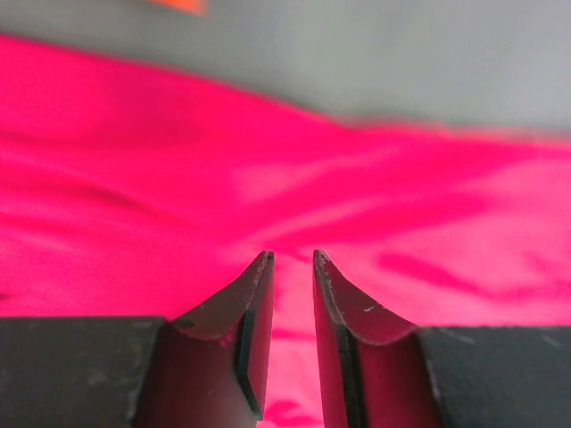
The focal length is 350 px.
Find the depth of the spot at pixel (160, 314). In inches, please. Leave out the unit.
9.6
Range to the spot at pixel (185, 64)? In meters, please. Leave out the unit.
0.190
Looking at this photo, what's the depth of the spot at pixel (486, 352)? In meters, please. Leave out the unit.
0.032
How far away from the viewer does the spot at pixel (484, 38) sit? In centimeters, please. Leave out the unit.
22.2
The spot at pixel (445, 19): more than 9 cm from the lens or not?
yes
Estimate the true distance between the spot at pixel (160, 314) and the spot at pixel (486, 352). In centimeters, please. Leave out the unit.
24.7
